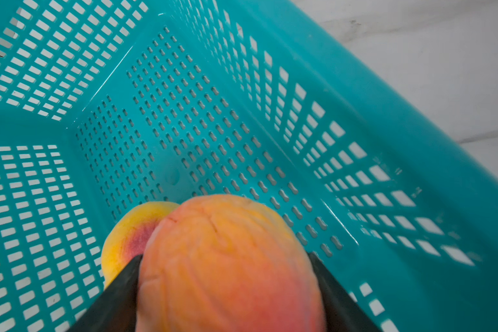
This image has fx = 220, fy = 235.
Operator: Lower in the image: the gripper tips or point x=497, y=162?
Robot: the gripper tips
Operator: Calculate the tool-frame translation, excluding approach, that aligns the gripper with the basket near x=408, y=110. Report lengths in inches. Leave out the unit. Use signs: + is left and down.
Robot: (-2.2, -2.6)
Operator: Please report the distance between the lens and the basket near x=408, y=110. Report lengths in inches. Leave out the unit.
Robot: 2.6
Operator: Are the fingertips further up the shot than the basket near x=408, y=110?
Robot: no
